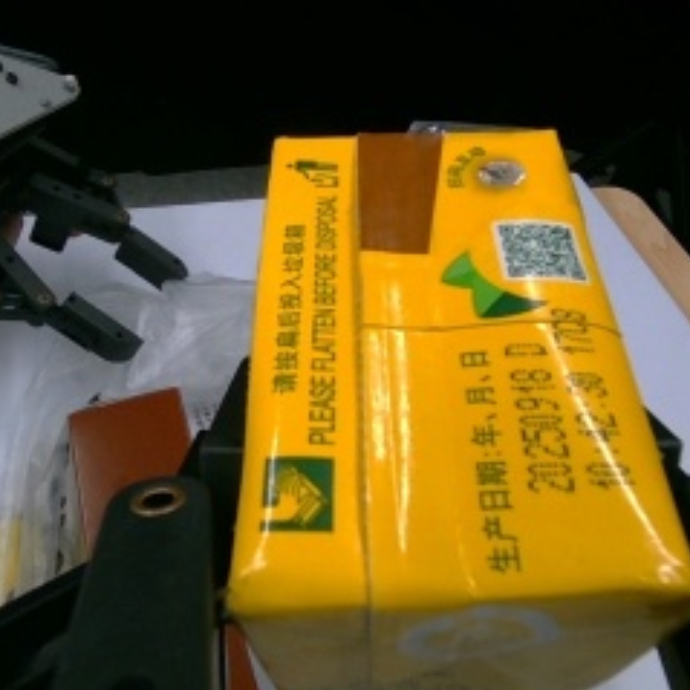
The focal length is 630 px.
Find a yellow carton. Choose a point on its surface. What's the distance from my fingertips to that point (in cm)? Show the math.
Where the fingertips would meet: pixel (409, 383), depth: about 11.2 cm
Yellow carton: pixel (466, 558), depth: about 6.2 cm
Ahead = object depth - fingertip depth = 6.2 - 11.2 = -5.0 cm
Right of the fingertips: about 0.2 cm
Down from the fingertips: about 1.5 cm
Total distance = sqrt(ahead^2 + right^2 + down^2) = sqrt((-5.0)^2 + 0.2^2 + 1.5^2) = 5.2 cm
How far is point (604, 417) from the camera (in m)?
0.070
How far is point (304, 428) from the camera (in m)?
0.071
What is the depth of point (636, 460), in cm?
6.7
